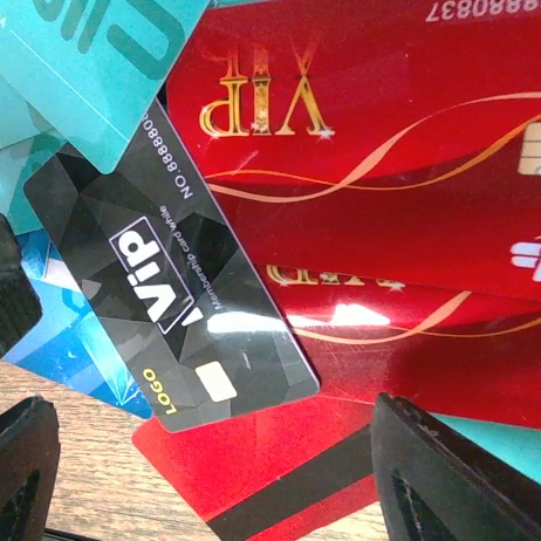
Which side of the image centre has room free of the black faceted VIP card seen at (175,294), right or left? right
Sliding the glossy red VIP card seen at (384,131) away from the black faceted VIP card seen at (175,294)? Push it right or left, as the camera sees it? right
